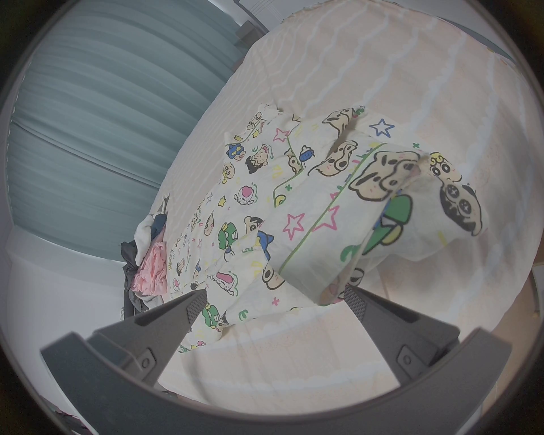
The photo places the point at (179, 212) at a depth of 487 millimeters.
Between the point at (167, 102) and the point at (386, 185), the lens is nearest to the point at (386, 185).
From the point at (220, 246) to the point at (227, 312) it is 115 millimeters.
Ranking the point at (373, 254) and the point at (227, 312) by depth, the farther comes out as the point at (227, 312).
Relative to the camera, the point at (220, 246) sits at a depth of 248 millimeters.
